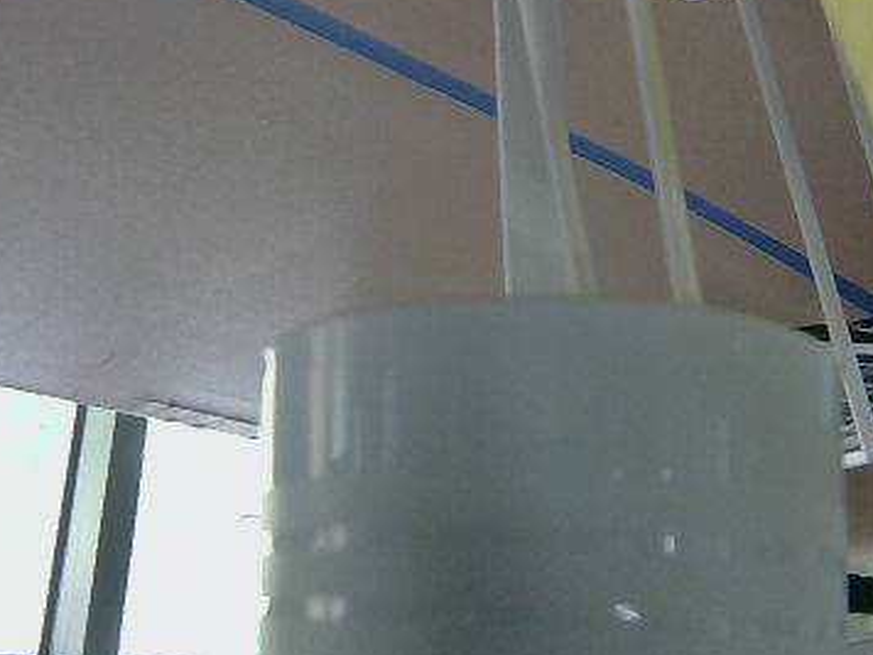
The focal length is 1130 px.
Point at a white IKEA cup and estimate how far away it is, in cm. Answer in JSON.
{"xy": [560, 516], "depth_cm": 9.9}
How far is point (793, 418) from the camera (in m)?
0.110
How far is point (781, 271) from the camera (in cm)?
48.9
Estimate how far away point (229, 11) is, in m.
0.334
